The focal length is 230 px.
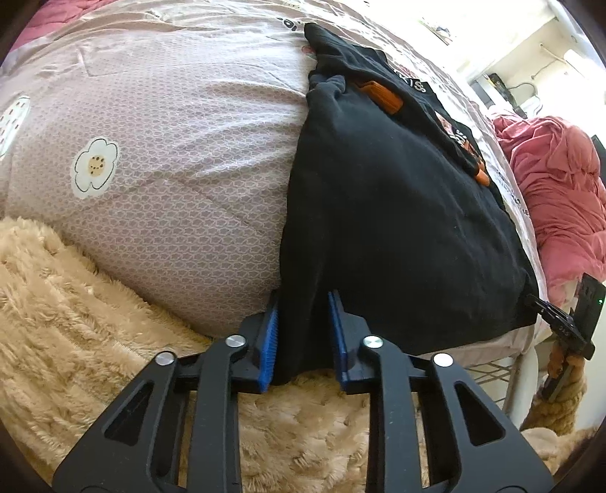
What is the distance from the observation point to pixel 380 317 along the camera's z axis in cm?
13.1

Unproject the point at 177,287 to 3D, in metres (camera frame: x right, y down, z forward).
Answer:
(-0.062, 0.023, 0.103)

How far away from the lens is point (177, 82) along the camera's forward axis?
11.6 centimetres

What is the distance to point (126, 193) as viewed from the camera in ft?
0.30

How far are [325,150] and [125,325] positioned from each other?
0.435 ft

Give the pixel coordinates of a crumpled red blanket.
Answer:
[556,194]

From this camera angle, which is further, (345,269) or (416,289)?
(416,289)

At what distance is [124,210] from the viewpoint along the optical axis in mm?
91

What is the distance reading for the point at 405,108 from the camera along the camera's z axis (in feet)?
0.67

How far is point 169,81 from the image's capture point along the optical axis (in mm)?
113

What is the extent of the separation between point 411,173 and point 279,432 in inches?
7.39

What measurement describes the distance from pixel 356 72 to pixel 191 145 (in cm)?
17.3

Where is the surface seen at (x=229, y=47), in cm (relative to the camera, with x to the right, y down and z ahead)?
(-7.0, -18.5, 15.7)

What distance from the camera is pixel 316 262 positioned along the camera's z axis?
10.8cm

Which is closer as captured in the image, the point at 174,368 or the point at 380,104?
the point at 174,368

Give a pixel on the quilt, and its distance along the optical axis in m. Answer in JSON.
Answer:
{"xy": [181, 160], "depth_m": 0.104}

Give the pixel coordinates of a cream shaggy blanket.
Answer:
[75,322]

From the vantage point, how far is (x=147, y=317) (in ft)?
0.30

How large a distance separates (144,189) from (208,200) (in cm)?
3.5
